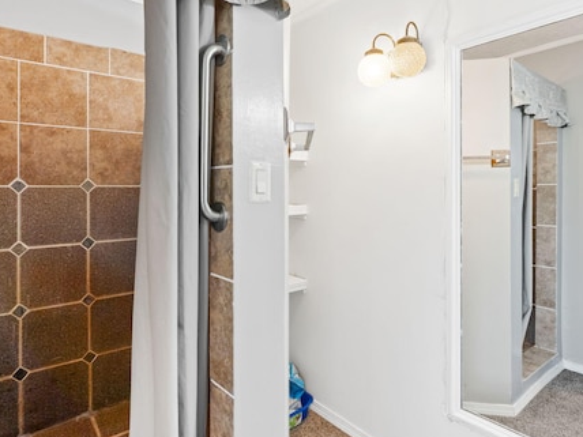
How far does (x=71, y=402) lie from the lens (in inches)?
76.7

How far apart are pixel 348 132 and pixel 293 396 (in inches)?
58.0

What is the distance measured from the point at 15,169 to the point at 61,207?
272mm

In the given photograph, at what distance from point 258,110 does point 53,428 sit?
6.28 ft

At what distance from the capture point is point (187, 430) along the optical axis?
1.06 m

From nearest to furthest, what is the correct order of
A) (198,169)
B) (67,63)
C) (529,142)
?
(198,169), (529,142), (67,63)

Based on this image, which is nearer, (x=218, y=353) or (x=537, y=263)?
(x=218, y=353)

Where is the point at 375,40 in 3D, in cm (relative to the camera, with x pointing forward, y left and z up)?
(173, -39, 85)

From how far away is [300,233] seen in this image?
233 cm

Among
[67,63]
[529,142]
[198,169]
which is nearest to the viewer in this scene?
[198,169]

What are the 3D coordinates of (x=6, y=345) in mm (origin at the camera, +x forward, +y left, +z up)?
(1748, 1349, -594)

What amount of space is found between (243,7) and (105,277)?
1634 mm

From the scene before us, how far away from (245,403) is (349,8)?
1.89 metres

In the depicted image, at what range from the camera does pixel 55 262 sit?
186cm

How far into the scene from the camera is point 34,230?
179 cm

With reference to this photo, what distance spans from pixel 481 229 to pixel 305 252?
100cm

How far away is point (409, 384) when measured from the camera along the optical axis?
179 centimetres

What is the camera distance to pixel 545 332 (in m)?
1.56

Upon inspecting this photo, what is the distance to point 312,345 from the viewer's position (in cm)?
228

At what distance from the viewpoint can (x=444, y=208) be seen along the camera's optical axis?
5.33ft

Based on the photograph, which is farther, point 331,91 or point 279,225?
point 331,91

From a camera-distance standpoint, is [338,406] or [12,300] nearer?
[12,300]

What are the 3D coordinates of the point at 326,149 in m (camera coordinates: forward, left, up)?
(2.13, -0.20, 0.40)
